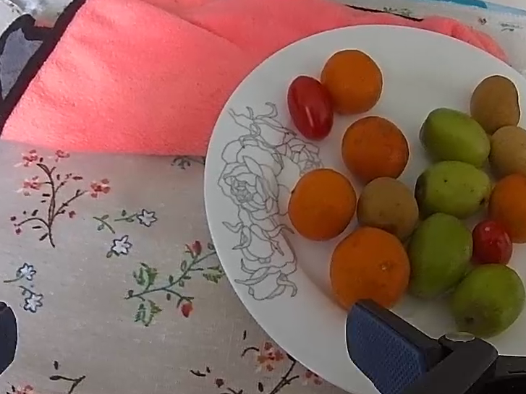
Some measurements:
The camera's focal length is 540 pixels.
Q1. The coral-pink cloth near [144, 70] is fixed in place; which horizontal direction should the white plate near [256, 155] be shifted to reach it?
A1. Left.

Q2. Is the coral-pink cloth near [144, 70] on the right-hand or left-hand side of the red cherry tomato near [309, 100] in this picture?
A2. Left.

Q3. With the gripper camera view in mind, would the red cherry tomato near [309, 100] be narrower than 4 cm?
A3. Yes.

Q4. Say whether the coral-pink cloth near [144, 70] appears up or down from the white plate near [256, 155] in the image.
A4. Up.

